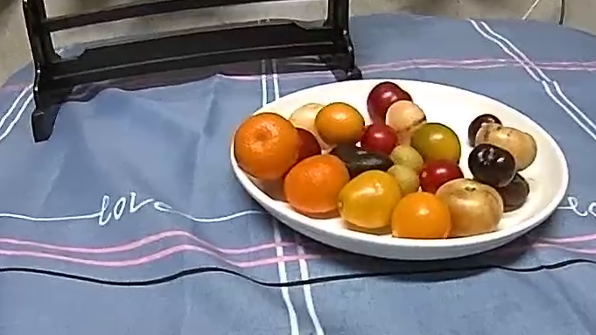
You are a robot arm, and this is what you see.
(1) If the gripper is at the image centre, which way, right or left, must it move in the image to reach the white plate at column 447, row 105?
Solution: right
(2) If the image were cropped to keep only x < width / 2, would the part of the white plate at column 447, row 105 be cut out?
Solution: yes
